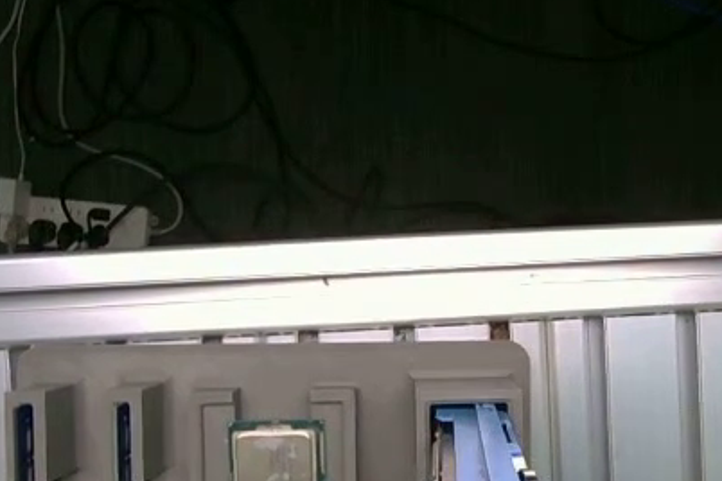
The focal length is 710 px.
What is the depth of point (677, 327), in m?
0.300
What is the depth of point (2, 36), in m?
1.091
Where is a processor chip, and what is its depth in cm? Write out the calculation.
Pixel: (275, 456)
Opposite edges: (232, 469), (322, 466)
Size in the image = √((322 − 232)² + (469 − 466)²) = 90 px
True size ≈ 3.5 cm
Distance = focal length × true size / size in the image = 710 × 3.5 / 90 = 27.6 cm
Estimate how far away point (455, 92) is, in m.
1.120
